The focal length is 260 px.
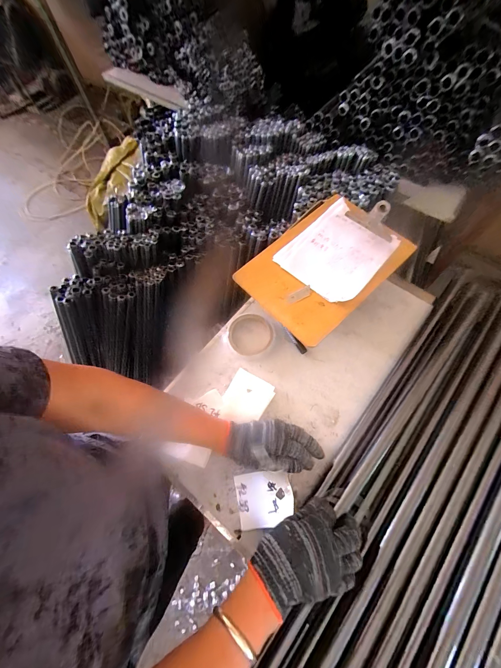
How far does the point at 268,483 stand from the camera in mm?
422

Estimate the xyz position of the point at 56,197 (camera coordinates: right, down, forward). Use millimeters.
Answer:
(-1398, -985, 1862)

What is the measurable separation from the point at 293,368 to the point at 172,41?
0.98m

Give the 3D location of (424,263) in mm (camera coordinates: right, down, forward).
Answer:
(634, -258, 946)

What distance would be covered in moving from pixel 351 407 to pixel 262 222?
54.6 cm

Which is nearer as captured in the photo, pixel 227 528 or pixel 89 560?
pixel 89 560

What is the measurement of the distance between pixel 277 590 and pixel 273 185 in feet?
2.65

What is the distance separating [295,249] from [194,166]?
1.723 ft

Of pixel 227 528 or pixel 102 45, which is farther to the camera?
pixel 102 45

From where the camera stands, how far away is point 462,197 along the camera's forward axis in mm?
649

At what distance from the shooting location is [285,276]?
1.489ft

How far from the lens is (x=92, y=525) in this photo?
23.5 centimetres

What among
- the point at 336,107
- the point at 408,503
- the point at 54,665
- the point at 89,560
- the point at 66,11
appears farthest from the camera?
the point at 66,11

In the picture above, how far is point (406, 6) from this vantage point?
1.546ft

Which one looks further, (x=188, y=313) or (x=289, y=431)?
(x=188, y=313)

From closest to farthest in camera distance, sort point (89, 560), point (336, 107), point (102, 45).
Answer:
point (89, 560)
point (336, 107)
point (102, 45)

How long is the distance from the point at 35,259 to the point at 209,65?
1.56m

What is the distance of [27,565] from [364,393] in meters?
0.48

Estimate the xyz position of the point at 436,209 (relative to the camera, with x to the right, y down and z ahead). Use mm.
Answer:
(480, -323, 670)

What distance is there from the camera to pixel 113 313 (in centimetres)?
67.8

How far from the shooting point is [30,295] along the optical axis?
151.3 centimetres

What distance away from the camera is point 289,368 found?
19.97 inches

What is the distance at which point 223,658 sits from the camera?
25.8 centimetres
